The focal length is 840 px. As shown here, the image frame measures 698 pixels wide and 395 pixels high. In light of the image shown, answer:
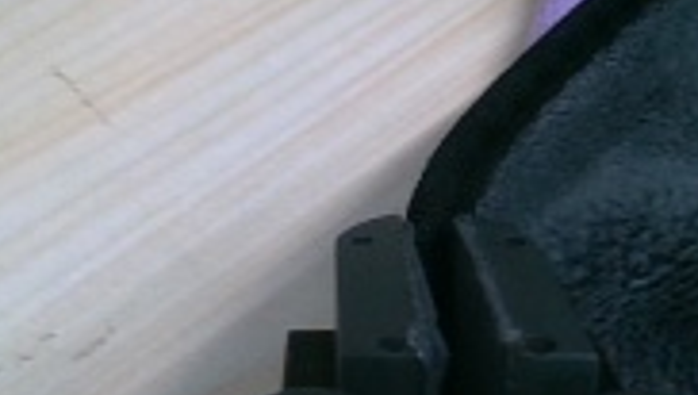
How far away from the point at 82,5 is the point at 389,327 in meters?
0.139

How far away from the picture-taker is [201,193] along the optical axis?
167 millimetres

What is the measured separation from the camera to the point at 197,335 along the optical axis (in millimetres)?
152

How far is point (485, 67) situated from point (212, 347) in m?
0.092

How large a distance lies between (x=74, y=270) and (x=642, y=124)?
106mm

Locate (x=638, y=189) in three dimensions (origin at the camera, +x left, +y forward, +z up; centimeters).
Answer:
(-4.5, 12.8, 0.1)

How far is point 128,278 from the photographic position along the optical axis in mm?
156

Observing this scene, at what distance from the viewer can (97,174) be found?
167 millimetres

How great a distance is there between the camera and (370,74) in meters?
0.190

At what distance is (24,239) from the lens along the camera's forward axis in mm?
157

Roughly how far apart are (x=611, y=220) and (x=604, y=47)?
3.9 centimetres

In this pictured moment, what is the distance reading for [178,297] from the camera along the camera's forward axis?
0.155 meters

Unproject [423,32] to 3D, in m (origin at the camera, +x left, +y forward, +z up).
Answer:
(-0.018, 0.199, 0.039)

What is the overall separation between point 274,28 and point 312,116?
2.6 centimetres

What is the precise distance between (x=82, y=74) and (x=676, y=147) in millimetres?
120

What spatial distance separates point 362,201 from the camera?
0.563ft

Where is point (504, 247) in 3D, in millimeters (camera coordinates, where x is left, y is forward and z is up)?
(-18, 95, -6)

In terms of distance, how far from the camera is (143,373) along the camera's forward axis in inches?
5.76
